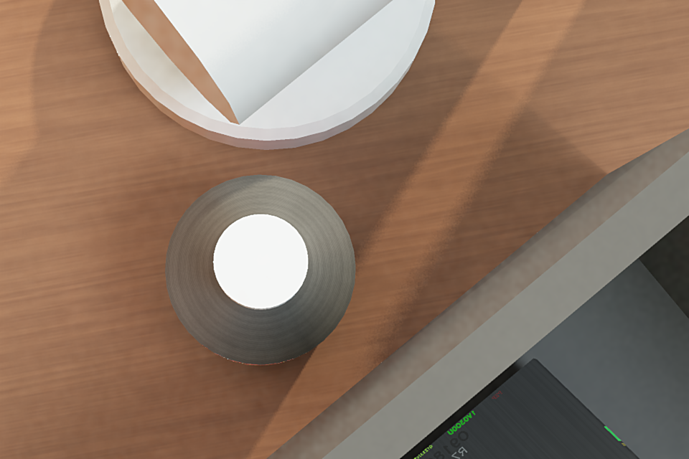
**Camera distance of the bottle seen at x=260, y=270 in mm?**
531mm

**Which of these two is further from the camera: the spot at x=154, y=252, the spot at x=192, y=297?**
the spot at x=154, y=252

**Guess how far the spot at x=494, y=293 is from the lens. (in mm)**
529mm

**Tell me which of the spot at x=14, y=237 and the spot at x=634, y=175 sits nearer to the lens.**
the spot at x=634, y=175

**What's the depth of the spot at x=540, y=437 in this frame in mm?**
619mm

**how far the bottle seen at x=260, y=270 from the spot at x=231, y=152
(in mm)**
150mm

